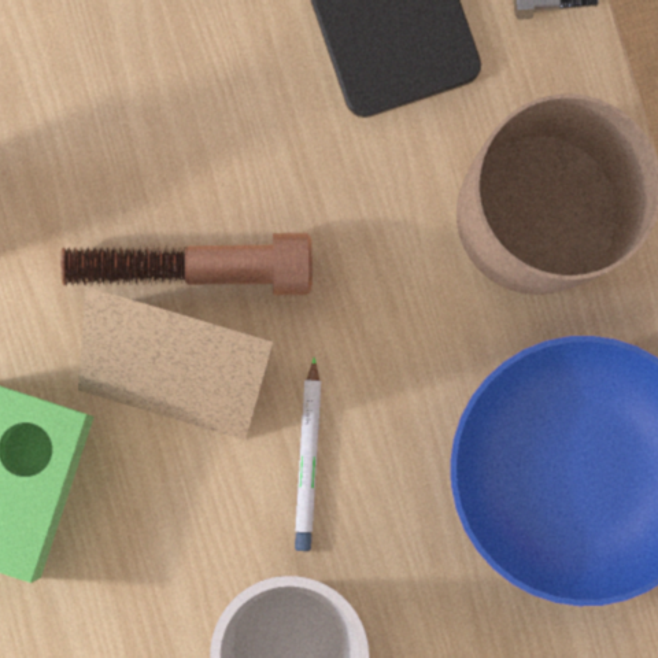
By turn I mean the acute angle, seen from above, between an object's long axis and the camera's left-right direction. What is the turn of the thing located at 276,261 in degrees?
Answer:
1°.
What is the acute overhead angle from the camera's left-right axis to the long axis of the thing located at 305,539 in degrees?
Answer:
87°.
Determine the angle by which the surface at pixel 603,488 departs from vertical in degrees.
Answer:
90°.
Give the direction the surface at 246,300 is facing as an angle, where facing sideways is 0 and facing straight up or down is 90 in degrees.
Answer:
90°.
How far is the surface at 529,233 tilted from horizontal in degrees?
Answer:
0°.
